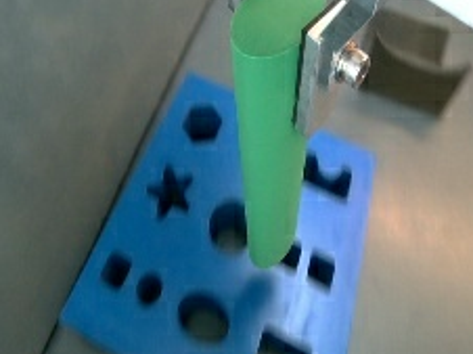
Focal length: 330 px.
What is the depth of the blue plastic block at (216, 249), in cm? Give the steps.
Physical size ~ 22.7 cm
Opposite edges: (118, 205), (353, 311)
Size in pixels = sqrt((353 - 118)**2 + (311 - 205)**2) = 258 px
Depth = focal length * physical size / size in pixels = 330 * 22.7 / 258 = 29.0 cm
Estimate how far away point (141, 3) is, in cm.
41.6
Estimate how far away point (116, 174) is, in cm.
36.4
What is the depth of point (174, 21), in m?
0.46
